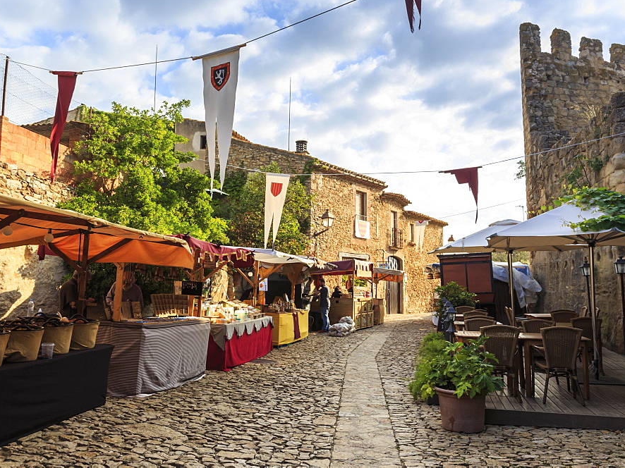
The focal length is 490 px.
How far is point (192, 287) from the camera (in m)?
7.777
